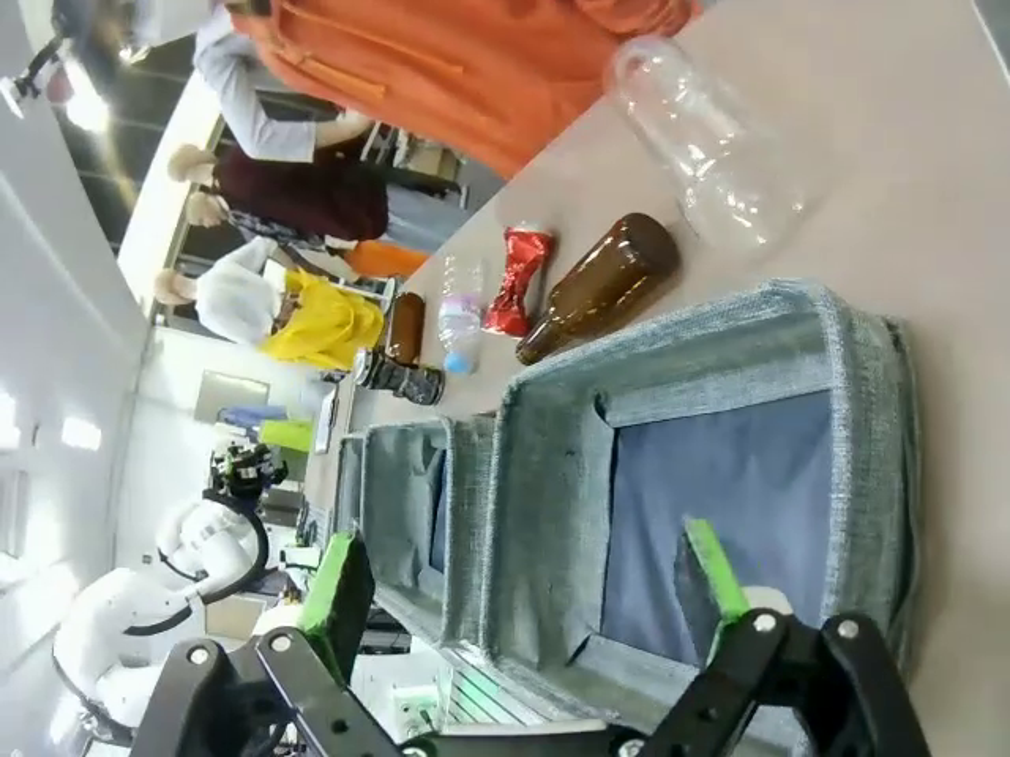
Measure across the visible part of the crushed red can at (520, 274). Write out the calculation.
Real size ≈ 11.6 cm
Opposite edges: (506, 334), (532, 227)
Apparent size = √((532 - 506)² + (334 - 227)²) = 110 px
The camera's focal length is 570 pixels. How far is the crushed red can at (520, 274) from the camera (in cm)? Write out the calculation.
Distance = focal length · real size / apparent size = 570 · 11.6 / 110 = 60.1 cm
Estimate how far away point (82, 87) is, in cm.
300.7
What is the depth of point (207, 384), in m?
5.19
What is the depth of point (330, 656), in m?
0.10
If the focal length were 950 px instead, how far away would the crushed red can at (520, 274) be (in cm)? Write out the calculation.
Distance = focal length · real size / apparent size = 950 · 11.6 / 110 = 100.2 cm
